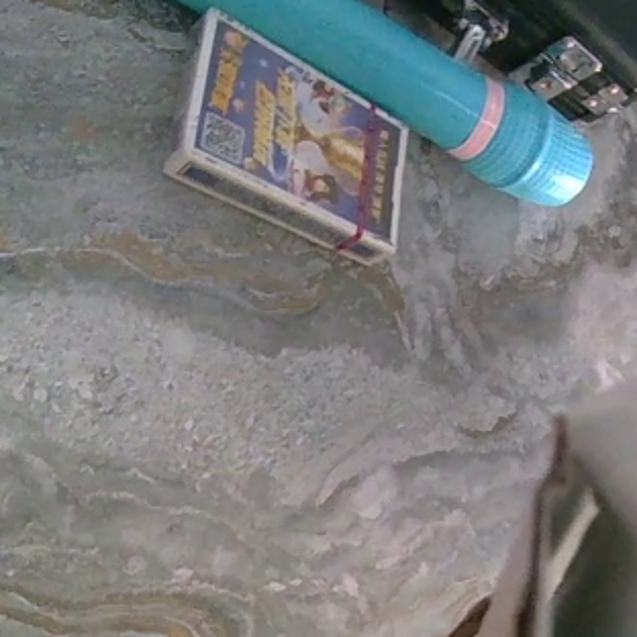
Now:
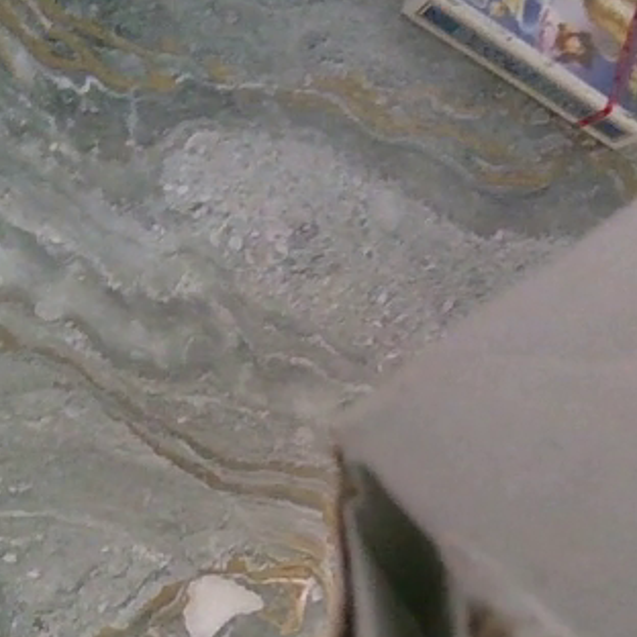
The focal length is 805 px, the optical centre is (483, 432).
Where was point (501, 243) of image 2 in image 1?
[287, 360]
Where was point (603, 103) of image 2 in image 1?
[353, 229]
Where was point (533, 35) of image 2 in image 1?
[285, 181]
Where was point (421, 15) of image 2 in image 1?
[182, 174]
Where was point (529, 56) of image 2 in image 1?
[285, 198]
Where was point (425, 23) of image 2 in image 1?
[187, 180]
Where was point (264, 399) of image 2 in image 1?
[91, 537]
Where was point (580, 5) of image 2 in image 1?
[320, 153]
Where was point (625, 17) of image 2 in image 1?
[358, 159]
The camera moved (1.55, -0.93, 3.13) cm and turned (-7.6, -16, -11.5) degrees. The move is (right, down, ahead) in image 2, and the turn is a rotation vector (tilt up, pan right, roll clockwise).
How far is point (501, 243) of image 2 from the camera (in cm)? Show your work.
Match in image 1: (287, 360)
Lens distortion: small
With the camera's turn undone = (287, 360) rotated by (7.6, 16, 11.5) degrees = (541, 238)
Parallax in x = 541 - 501 = 40 px
Pixels from centre = 541 - 483 = 58 px
Depth = (focal length * move right - pixels from centre * move ahead) / parallax = (805 * 1.55 - 58 * 3.13) / 40 = (1247.75 - 181.54) / 40 = 1066.21 / 40 = 26.7 cm
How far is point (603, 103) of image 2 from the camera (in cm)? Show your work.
Match in image 1: (353, 229)
Lens distortion: small
With the camera's turn undone = (353, 229) rotated by (7.6, 16, 11.5) degrees = (634, 110)
Parallax in x = 634 - 603 = 31 px
Pixels from centre = 634 - 483 = 151 px
Depth = (focal length * move right - pixels from centre * move ahead) / parallax = (805 * 1.55 - 151 * 3.13) / 31 = (1247.75 - 472.63) / 31 = 775.12 / 31 = 25.0 cm
